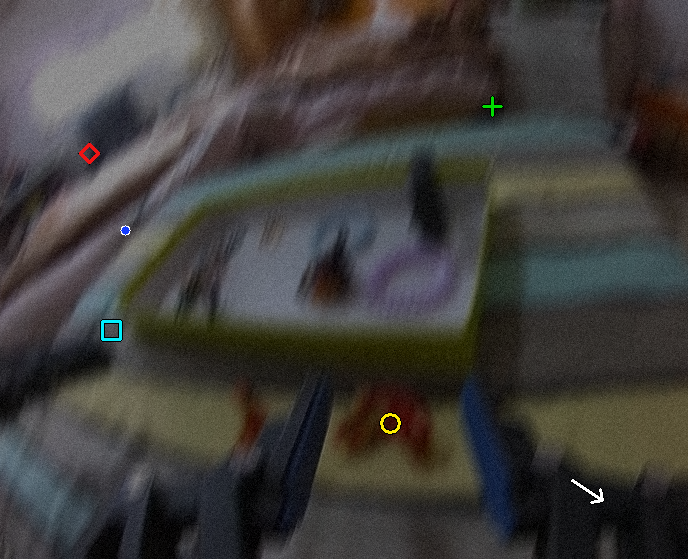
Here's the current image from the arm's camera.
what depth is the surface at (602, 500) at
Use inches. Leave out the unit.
2.2
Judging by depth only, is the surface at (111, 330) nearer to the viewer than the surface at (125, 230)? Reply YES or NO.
YES
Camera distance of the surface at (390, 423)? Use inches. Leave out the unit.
6.1
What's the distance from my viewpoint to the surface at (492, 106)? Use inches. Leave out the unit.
45.4
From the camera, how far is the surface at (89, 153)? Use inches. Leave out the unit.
85.9
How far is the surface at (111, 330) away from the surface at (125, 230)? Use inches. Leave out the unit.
17.4
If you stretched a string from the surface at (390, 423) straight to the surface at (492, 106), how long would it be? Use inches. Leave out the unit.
51.2
